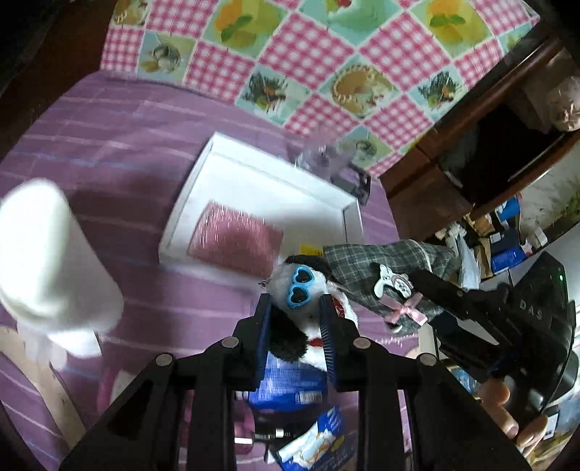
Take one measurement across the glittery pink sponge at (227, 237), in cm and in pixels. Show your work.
Actual size: about 10.3 cm
Edges: (196, 226), (278, 256)
Size in the image = sqrt((278 - 196)^2 + (256 - 226)^2) = 87 px
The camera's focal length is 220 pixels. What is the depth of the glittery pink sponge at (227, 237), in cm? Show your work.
Depth = focal length * actual size / size in the image = 220 * 10.3 / 87 = 26.0 cm
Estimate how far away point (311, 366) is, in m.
0.233
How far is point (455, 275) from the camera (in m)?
0.948
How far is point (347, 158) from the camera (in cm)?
34.2
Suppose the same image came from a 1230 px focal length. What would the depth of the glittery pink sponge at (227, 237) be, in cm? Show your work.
Depth = focal length * actual size / size in the image = 1230 * 10.3 / 87 = 145.6 cm
